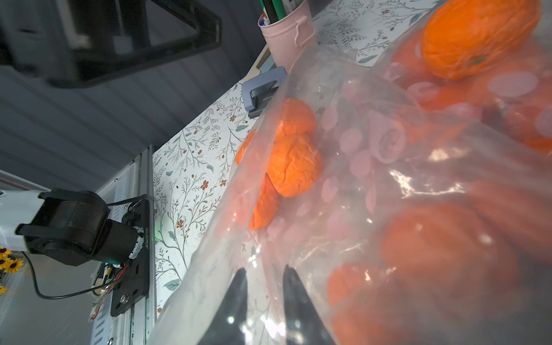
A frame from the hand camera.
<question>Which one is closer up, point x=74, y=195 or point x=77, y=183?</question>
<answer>Point x=74, y=195</answer>
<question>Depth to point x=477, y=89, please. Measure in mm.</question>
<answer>About 167 millimeters</answer>
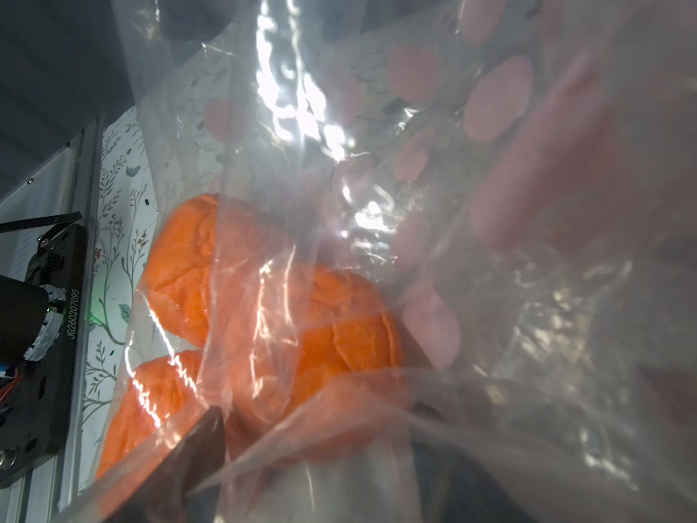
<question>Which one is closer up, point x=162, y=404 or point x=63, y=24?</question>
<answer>Point x=162, y=404</answer>
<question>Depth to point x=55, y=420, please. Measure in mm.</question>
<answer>About 177 millimeters</answer>
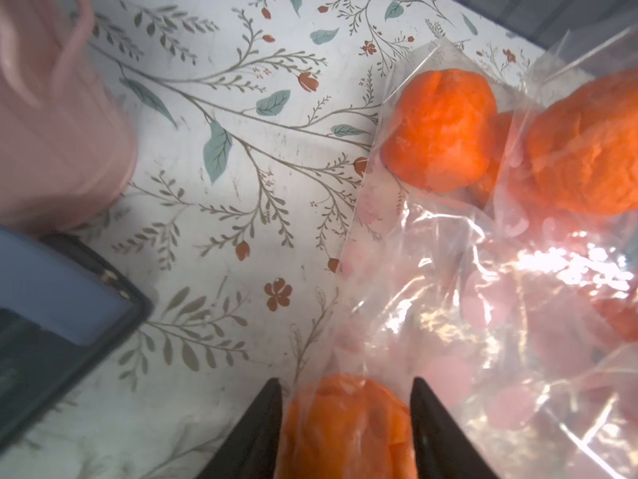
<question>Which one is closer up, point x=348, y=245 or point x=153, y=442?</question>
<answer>Point x=153, y=442</answer>
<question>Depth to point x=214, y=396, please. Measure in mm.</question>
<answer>About 138 millimeters</answer>
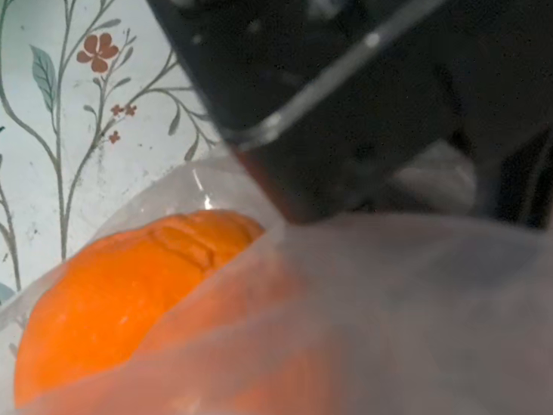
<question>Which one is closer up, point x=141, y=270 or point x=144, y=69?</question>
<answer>Point x=141, y=270</answer>
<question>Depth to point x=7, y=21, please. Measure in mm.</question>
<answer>About 189 millimeters</answer>
